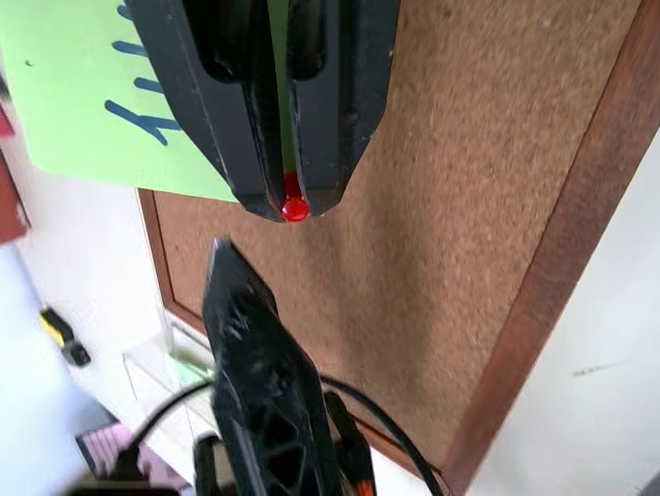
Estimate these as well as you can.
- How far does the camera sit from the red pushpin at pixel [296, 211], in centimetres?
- 9.4 cm
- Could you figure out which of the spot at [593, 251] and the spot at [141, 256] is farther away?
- the spot at [141, 256]
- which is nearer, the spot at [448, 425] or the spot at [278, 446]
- the spot at [278, 446]
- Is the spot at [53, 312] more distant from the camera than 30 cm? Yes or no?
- yes
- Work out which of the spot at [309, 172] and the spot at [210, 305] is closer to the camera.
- the spot at [309, 172]
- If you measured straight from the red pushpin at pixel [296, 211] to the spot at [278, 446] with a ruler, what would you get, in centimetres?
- 6.7 cm
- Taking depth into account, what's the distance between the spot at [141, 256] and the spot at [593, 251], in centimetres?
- 36.6 cm
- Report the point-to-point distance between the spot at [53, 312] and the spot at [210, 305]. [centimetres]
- 68.0 cm
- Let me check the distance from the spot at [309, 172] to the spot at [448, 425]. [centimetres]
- 20.1 cm
